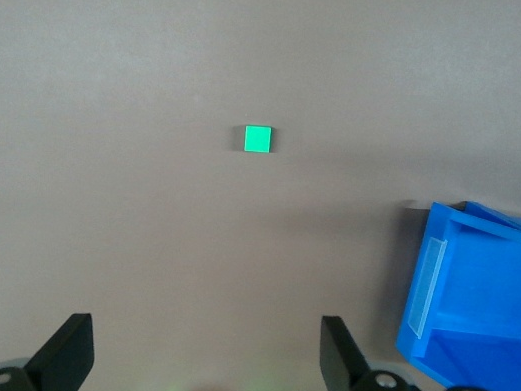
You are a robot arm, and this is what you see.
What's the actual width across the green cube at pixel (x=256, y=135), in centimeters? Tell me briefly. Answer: roughly 3.6cm
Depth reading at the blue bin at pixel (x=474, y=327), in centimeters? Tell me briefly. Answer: 63.3cm or so.
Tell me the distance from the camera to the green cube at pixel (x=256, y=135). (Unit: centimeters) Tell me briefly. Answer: The depth is 55.3cm.
